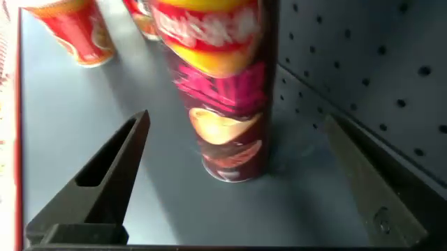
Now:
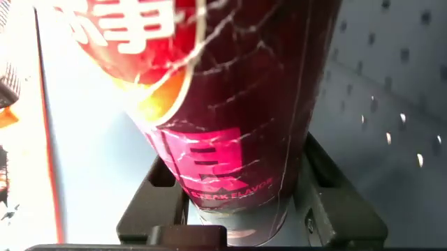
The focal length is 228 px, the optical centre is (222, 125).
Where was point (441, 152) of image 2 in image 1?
hidden
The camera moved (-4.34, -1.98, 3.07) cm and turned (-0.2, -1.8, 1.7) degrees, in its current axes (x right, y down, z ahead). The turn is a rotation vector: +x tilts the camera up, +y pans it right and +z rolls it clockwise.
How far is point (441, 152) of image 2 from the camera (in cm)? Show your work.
Match in image 1: hidden, so can't triangulate
Depth by eye ~ 16.9 cm
